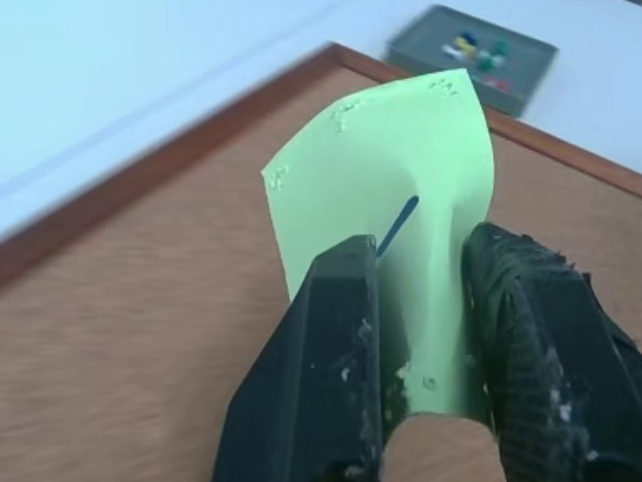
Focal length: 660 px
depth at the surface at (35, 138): 0.289 metres.
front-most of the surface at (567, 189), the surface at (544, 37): The surface at (567, 189).
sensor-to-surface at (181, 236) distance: 0.242 metres.
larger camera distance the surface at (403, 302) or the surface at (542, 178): The surface at (542, 178).
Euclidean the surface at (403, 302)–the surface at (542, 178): 0.236 metres.
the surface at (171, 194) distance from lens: 0.258 metres.
